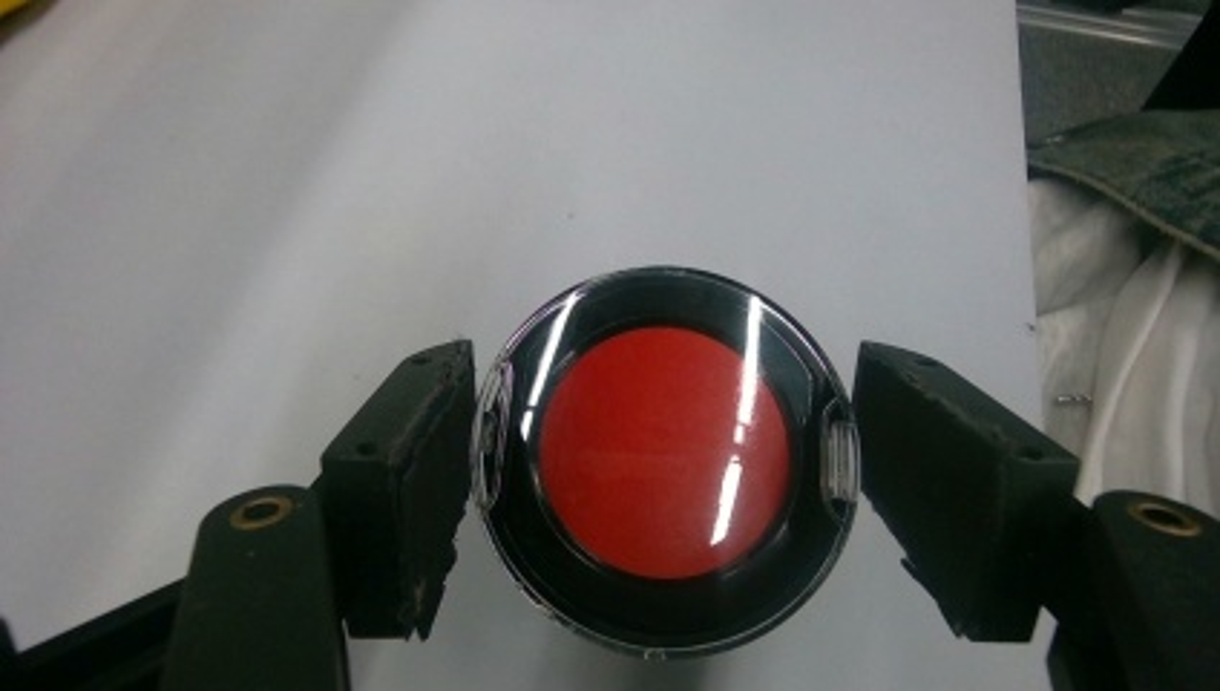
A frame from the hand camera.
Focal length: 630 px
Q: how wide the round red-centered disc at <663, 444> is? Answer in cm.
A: Best guess: 3.3 cm.
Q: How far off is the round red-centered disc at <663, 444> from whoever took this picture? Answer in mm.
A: That's 82 mm.
